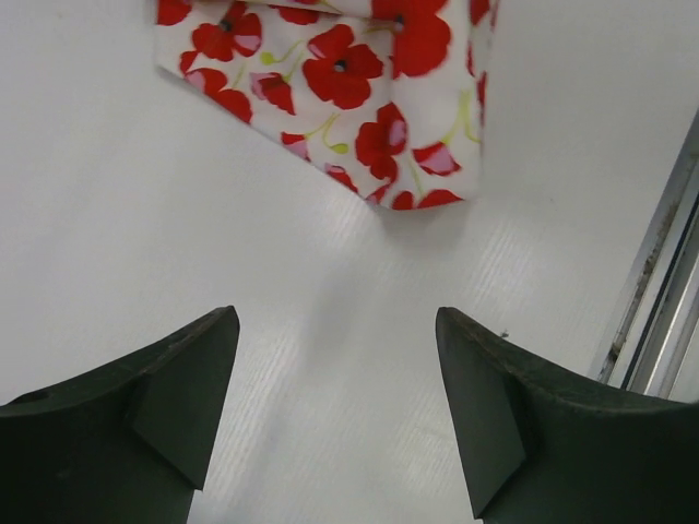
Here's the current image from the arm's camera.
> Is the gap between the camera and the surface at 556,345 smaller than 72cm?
Yes.
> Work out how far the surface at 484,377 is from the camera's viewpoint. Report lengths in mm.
Approximately 99mm.
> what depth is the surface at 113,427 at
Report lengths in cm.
Approximately 7.3cm.
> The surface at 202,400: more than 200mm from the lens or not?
No.
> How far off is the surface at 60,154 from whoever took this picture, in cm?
Approximately 33.0cm.
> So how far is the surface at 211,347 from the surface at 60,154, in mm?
Approximately 301mm.
